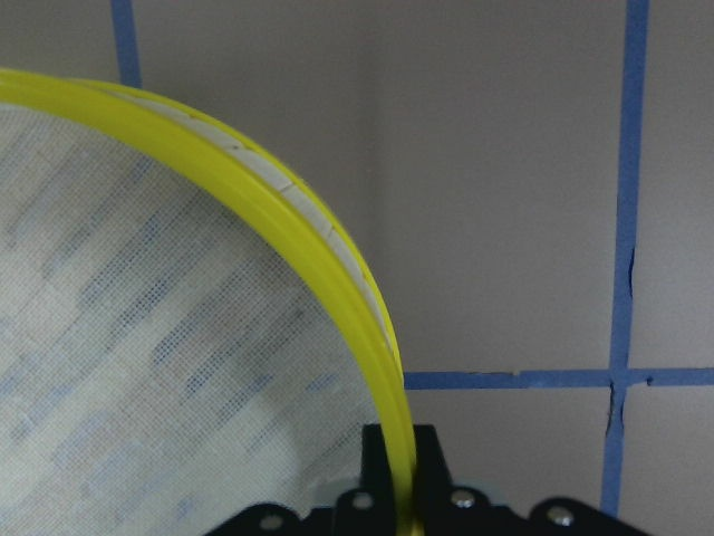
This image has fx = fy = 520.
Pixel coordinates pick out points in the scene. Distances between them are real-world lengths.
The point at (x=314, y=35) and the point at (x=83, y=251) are 14.6 centimeters apart.
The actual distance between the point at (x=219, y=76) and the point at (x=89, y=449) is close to 16.8 centimeters.
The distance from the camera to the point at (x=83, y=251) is 15.4 centimeters.
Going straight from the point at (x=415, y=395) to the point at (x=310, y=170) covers 12.9 centimeters.
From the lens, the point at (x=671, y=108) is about 24.1 centimeters away.
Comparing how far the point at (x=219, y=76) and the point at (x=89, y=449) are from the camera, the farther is the point at (x=219, y=76).
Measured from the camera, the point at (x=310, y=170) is 25.0 centimeters away.
